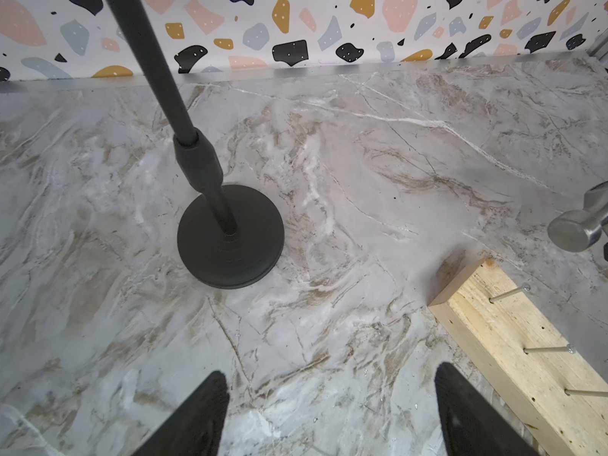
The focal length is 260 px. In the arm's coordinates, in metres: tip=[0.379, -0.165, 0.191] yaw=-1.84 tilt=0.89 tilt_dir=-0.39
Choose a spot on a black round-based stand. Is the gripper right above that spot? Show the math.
Black round-based stand: at (232, 240)
Where the gripper would land: (296, 367)
Offset right in the image ≈ -0.072 m
Offset up in the image ≈ 0.114 m
Image right, in the arm's axes = (cos(yaw), sin(yaw)) = (cos(-1.84), sin(-1.84)) = (-0.266, -0.964)
Image up, in the arm's axes = (-sin(yaw), cos(yaw)) = (0.964, -0.266)
Move = offset right * image right + offset up * image up = -0.072 * (-0.266, -0.964) + 0.114 * (0.964, -0.266) = (0.129, 0.039) m
Target = tip + move = (0.379, -0.165) + (0.129, 0.039) = (0.508, -0.126) m
Distance to move = sqrt(0.129^2 + 0.039^2) = 0.135 m
Lined up (within 0.02 m)? 0.135 >= 0.02, so no
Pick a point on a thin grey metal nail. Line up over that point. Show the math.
Thin grey metal nail: at (507, 294)
Where the gripper would land: (296, 367)
Offset right in the image ≈ 0.211 m
Offset up in the image ≈ 0.062 m
Image right, in the arm's axes = (cos(yaw), sin(yaw)) = (cos(-1.84), sin(-1.84)) = (-0.266, -0.964)
Image up, in the arm's axes = (-sin(yaw), cos(yaw)) = (0.964, -0.266)
Move = offset right * image right + offset up * image up = 0.211 * (-0.266, -0.964) + 0.062 * (0.964, -0.266) = (0.004, -0.220) m
Target = tip + move = (0.379, -0.165) + (0.004, -0.220) = (0.383, -0.385) m
Distance to move = sqrt(0.004^2 + (-0.220)^2) = 0.220 m
Lined up before moving (within 0.02 m)? 0.220 >= 0.02, so no
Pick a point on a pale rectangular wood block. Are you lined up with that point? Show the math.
Pale rectangular wood block: at (534, 375)
Where the gripper would land: (296, 367)
Offset right in the image ≈ 0.226 m
Offset up in the image ≈ -0.008 m
Image right, in the arm's axes = (cos(yaw), sin(yaw)) = (cos(-1.84), sin(-1.84)) = (-0.266, -0.964)
Image up, in the arm's axes = (-sin(yaw), cos(yaw)) = (0.964, -0.266)
Move = offset right * image right + offset up * image up = 0.226 * (-0.266, -0.964) + (-0.008) * (0.964, -0.266) = (-0.068, -0.216) m
Target = tip + move = (0.379, -0.165) + (-0.068, -0.216) = (0.311, -0.381) m
Distance to move = sqrt((-0.068)^2 + (-0.216)^2) = 0.226 m
Lined up (within 0.02 m)? 0.226 >= 0.02, so no
